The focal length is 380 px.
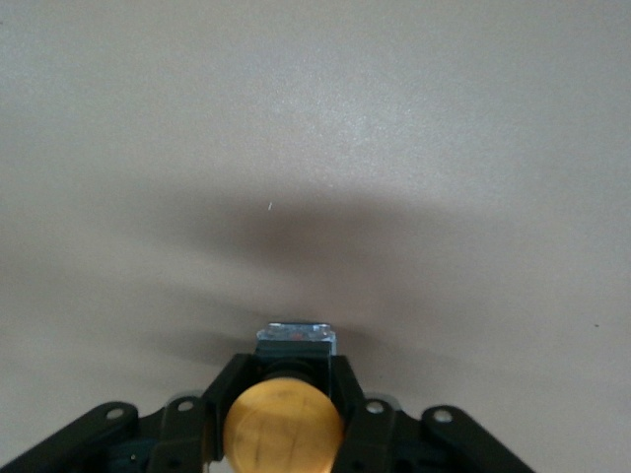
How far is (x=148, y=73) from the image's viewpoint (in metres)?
0.18

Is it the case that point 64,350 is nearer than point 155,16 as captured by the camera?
No

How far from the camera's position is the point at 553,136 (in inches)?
6.82

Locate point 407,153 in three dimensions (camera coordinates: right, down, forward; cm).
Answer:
(4.2, -4.0, 17.8)

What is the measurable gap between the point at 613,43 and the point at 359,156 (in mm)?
120

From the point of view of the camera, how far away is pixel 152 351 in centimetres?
20.0

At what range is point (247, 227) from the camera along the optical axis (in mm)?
187

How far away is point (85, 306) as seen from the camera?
198 mm

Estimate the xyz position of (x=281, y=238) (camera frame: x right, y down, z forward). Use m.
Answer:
(-0.018, 0.000, 0.187)

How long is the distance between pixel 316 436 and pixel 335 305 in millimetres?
77

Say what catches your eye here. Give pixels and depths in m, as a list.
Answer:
- orange-yellow cap (283,427): 0.120 m

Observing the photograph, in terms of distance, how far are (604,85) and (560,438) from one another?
0.17m

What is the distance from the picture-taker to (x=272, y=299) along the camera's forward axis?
0.631 ft

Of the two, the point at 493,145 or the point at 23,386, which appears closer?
the point at 493,145

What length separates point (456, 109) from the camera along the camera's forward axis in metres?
0.17

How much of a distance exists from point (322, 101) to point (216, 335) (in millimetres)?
128

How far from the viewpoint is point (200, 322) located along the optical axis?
19.6cm
